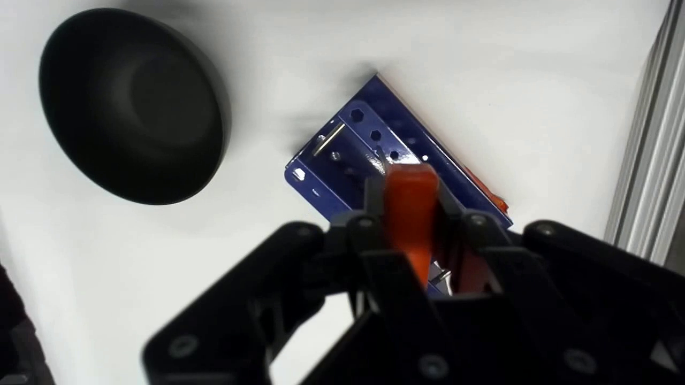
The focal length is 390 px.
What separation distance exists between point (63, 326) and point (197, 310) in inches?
25.36

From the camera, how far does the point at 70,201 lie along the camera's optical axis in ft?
1.660

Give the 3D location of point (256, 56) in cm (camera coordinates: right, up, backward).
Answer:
(-9.3, 14.4, -41.0)

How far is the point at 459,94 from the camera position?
38.8 centimetres

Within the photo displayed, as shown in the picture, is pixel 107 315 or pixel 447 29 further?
pixel 107 315

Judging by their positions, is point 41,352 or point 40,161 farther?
point 41,352

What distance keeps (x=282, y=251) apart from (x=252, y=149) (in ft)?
1.148

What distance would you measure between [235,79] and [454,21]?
0.230 metres

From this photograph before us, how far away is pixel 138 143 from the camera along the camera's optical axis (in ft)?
1.474

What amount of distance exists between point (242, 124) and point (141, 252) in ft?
0.754

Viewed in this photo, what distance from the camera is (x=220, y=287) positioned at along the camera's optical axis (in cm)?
9.6

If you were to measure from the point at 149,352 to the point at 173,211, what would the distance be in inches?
17.58

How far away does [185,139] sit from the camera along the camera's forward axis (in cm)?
44.8

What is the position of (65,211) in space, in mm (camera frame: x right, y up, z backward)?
(-364, -22, -512)

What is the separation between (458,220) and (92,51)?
16.84 inches

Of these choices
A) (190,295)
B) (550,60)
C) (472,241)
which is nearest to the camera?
(472,241)

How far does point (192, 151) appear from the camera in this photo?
0.448 metres

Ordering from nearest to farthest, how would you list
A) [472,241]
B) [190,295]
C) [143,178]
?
[472,241]
[143,178]
[190,295]

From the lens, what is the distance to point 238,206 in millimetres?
469

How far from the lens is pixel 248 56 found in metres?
0.411

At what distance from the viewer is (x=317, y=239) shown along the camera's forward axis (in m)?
0.119

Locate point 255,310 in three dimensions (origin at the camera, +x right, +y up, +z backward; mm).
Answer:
(-21, -27, -90)

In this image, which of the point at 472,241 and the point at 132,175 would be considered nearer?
the point at 472,241
